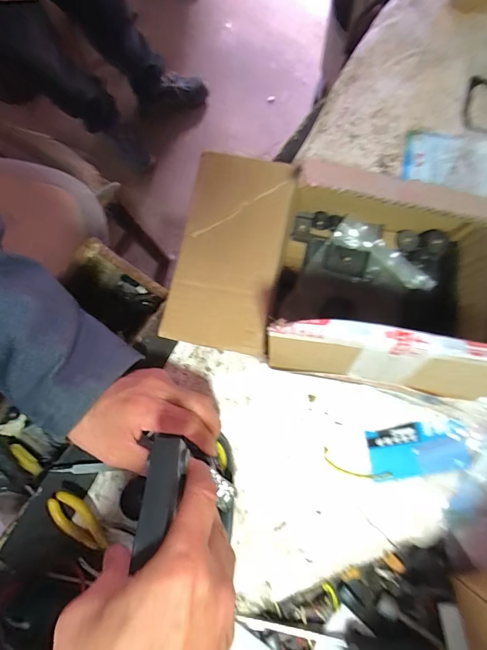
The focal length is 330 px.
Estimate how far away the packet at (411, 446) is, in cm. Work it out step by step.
Opposite edges: (368, 456), (467, 443)
True size ~ 10.7 cm
Size in pixels = sqrt((467 - 368)**2 + (456 - 443)**2) = 100 px
Depth = focal length * true size / size in pixels = 330 * 10.7 / 100 = 35.3 cm
